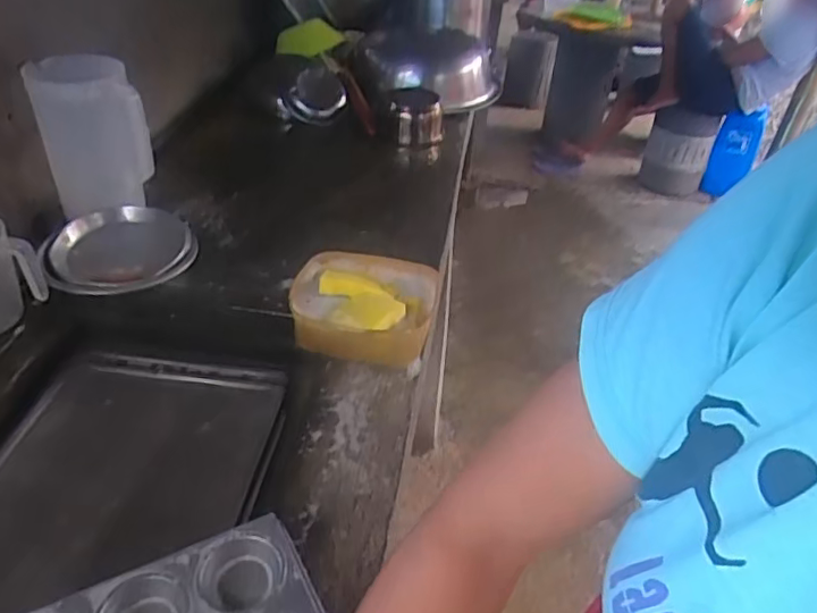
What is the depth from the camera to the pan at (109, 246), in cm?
99.7
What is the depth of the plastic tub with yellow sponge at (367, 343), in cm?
91.2
